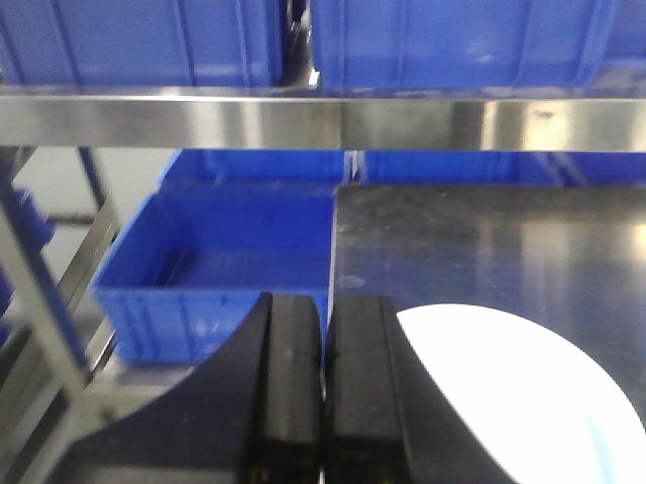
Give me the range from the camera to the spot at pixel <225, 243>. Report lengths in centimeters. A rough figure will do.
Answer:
116
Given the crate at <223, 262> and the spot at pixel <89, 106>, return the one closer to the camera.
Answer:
spot at pixel <89, 106>
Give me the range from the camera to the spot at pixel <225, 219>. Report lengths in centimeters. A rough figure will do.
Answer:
112
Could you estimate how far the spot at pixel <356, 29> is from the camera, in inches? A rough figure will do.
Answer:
20
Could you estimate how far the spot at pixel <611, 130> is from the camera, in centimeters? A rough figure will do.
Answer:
50
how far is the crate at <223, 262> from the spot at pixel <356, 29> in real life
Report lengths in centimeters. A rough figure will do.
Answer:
73
